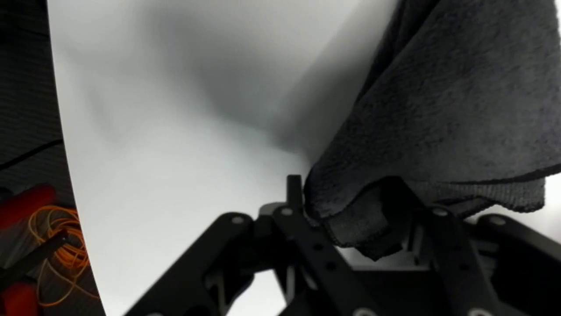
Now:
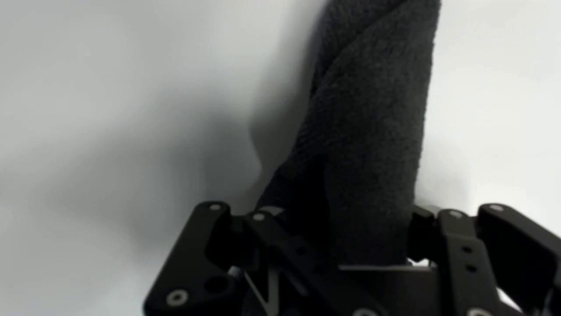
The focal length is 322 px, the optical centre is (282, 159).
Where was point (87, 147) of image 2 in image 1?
[181, 28]
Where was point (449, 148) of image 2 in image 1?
out of view
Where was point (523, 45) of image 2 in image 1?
out of view
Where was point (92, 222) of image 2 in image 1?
[199, 95]
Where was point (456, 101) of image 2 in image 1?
out of view
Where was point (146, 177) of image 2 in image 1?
[234, 47]
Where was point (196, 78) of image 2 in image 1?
out of view
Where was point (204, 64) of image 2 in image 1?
out of view
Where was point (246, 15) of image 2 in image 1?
out of view
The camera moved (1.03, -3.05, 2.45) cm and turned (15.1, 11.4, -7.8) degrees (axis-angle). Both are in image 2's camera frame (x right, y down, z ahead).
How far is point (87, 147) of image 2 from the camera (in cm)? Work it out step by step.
Match in image 1: (181, 28)
Lens distortion: small
With the camera's turn undone = (181, 28) rotated by (-15.1, -11.4, 7.8) degrees = (130, 96)
Parallax in y = 96 - 147 = -51 px
Pixels from centre = 96 - 159 = -63 px
Depth = (focal length * move down - pixels from centre * move ahead) / parallax = (322 * (-3.05) - (-63) * 2.45) / (-51) = (-982.1 - (-154.35)) / (-51) = -827.75 / (-51) = 16.2 cm
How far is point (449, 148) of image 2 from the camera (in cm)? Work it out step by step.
Match in image 1: out of view, so can't triangulate
Depth by eye ~ 16.7 cm
